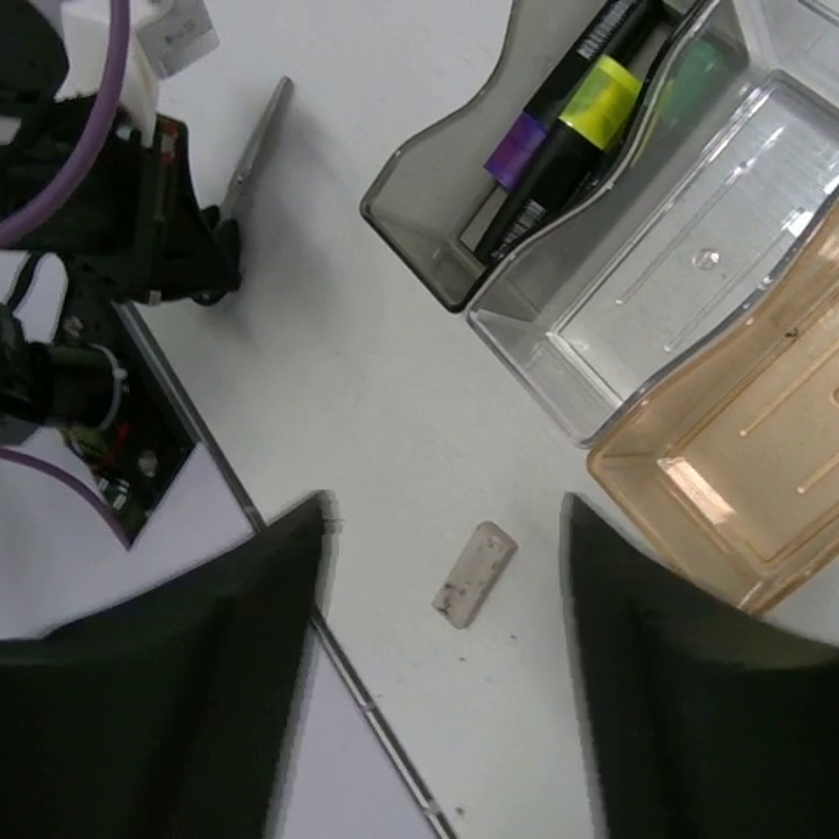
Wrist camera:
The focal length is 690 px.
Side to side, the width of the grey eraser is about 2.3cm.
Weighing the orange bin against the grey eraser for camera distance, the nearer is the orange bin.
